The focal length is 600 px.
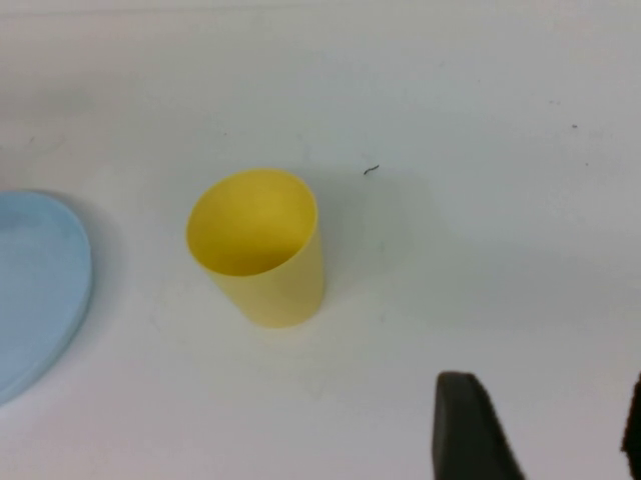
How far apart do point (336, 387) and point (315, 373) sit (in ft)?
0.052

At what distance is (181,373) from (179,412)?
0.084ft

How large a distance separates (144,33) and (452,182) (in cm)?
34.7

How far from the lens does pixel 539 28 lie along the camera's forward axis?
490mm

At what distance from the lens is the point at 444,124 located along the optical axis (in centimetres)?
46.3

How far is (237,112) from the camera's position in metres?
0.514

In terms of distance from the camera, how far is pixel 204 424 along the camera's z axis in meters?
0.374

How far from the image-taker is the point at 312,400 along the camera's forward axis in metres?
0.368

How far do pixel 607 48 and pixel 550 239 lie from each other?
0.176m

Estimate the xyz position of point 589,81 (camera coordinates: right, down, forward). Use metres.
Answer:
(0.203, -0.122, 0.448)

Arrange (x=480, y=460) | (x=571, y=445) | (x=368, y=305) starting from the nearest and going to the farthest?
(x=480, y=460) → (x=571, y=445) → (x=368, y=305)

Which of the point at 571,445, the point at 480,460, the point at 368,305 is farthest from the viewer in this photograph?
the point at 368,305

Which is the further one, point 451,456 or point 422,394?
point 422,394

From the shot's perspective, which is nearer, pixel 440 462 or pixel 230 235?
pixel 440 462

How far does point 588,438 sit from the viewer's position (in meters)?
0.325

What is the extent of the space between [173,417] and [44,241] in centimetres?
18.5

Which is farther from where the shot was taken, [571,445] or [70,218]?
[70,218]

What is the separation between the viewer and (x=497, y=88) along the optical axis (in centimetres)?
47.0

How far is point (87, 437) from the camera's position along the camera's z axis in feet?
1.259

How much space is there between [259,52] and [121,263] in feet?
0.763

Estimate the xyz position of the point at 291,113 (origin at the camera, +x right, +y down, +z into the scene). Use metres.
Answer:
(-0.017, -0.111, 0.501)

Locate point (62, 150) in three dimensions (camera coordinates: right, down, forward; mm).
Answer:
(-216, -84, 527)

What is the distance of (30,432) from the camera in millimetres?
393
